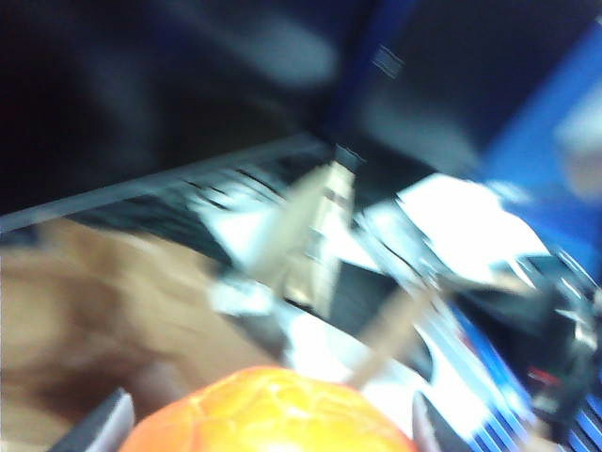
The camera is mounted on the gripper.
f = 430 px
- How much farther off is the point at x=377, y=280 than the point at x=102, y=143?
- Behind the point at x=102, y=143, at a greater camera distance, sits the point at x=377, y=280, by 0.343 m.
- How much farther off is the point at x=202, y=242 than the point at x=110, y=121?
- Behind the point at x=110, y=121, at a greater camera distance, sits the point at x=202, y=242, by 0.204 m.
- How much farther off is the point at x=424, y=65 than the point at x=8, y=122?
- Behind the point at x=8, y=122, at a greater camera distance, sits the point at x=424, y=65, by 0.274 m.
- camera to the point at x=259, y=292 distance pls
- The point at x=259, y=292 has a depth from the camera of 0.603 m.
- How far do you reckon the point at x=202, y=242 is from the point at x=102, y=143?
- A straight line from the point at x=202, y=242 to the point at x=102, y=143 would be 0.220 m long.
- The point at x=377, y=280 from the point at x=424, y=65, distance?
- Straight-line distance, the point at x=377, y=280 to the point at x=424, y=65: 0.352 m.
